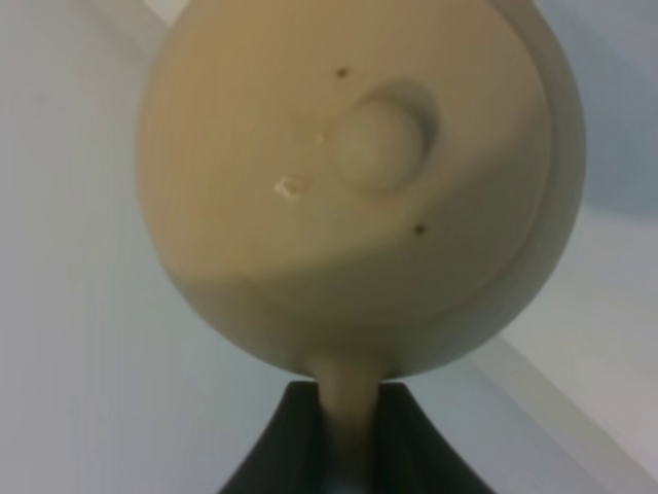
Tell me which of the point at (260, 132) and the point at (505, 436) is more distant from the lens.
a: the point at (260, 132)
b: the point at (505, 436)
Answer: b
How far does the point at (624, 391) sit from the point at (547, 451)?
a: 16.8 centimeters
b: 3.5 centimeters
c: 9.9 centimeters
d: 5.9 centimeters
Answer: d
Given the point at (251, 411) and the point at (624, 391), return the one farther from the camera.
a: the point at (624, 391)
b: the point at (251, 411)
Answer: b
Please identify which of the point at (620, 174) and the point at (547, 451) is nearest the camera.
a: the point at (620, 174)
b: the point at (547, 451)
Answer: a
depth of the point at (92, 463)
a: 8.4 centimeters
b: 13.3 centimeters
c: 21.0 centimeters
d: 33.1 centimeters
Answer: d
